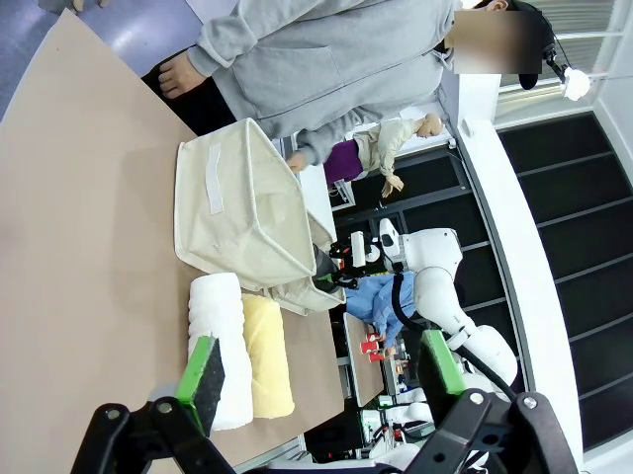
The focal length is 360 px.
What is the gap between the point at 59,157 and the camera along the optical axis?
314mm

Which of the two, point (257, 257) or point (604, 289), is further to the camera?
point (604, 289)

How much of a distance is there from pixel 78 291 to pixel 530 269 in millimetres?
3907

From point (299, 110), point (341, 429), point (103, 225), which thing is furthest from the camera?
point (341, 429)

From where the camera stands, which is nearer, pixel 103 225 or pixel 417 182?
pixel 103 225

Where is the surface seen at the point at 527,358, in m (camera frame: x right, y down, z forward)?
(2.186, 1.203, 3.123)

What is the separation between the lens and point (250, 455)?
52.4cm

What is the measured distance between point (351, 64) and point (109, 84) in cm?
52.0

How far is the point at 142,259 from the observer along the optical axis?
0.43 m

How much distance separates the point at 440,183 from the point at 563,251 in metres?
1.62

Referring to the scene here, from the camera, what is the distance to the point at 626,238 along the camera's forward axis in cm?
295.5

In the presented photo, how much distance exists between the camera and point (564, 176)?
3.39 m

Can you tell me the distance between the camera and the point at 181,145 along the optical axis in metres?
0.57

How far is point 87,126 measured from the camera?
0.36 m

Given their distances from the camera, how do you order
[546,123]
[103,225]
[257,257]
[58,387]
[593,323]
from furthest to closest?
[546,123] > [593,323] > [257,257] > [103,225] > [58,387]

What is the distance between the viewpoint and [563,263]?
125.76 inches

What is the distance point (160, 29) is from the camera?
1723 mm

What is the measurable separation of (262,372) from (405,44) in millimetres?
737

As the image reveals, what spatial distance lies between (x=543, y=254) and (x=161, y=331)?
388.6 centimetres

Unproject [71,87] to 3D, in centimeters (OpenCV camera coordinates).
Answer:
(-30.0, -19.1, 34.0)

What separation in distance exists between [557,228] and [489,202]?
846 mm

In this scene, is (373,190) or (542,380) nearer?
(542,380)

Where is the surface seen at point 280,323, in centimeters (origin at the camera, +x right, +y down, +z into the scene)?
(-6.5, 14.8, 64.1)
